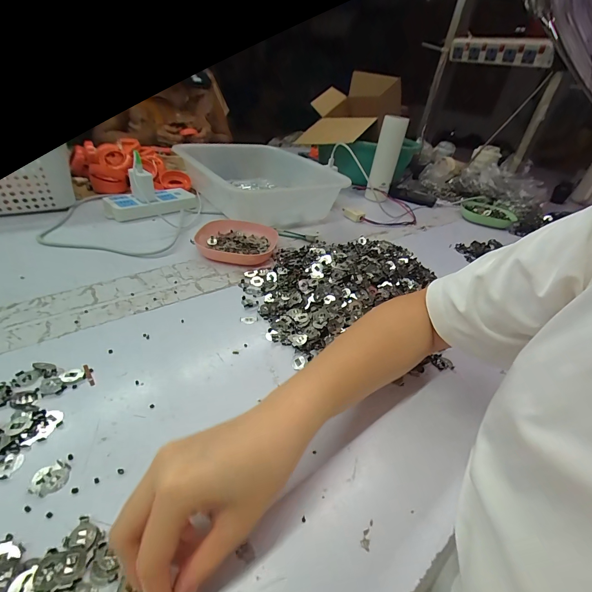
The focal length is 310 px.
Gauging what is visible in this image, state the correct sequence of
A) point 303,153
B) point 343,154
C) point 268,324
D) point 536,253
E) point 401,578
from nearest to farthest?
1. point 401,578
2. point 536,253
3. point 268,324
4. point 343,154
5. point 303,153

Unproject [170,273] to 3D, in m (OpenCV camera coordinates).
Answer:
(-0.190, -0.035, 0.473)

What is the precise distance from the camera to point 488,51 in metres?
1.02

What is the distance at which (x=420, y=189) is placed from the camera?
1111 mm

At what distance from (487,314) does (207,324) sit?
29.7cm

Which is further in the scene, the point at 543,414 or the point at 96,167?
the point at 96,167

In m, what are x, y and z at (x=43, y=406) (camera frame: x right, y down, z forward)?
(-0.220, 0.096, 0.272)

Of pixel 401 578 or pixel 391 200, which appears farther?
pixel 391 200

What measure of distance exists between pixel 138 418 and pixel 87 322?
15.9cm

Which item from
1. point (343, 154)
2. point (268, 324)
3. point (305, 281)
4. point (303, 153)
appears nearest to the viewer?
point (268, 324)

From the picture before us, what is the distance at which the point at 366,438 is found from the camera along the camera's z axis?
0.941 ft

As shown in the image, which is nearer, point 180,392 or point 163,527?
point 163,527

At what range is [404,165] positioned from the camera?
104.6 cm

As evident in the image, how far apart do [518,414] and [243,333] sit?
0.28m

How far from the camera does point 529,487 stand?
16.4 cm

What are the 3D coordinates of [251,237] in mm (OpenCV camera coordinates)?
(-84, -111, 591)

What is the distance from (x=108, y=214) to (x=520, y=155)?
1256mm

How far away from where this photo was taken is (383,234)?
27.93 inches

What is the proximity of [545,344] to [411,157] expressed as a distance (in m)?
1.04

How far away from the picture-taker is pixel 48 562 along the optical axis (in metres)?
0.19

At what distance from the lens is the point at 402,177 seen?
3.689ft

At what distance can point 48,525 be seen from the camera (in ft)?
0.67

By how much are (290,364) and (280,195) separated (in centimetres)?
35.8
